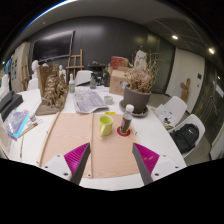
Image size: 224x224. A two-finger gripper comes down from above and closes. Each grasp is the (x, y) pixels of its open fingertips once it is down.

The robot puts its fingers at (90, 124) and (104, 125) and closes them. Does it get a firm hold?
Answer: No

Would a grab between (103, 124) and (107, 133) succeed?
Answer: No

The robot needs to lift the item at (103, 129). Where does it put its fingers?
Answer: [[97, 126], [112, 128]]

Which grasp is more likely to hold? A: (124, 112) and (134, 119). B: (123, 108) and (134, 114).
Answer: B

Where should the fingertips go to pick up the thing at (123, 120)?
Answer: [[122, 111], [134, 110]]

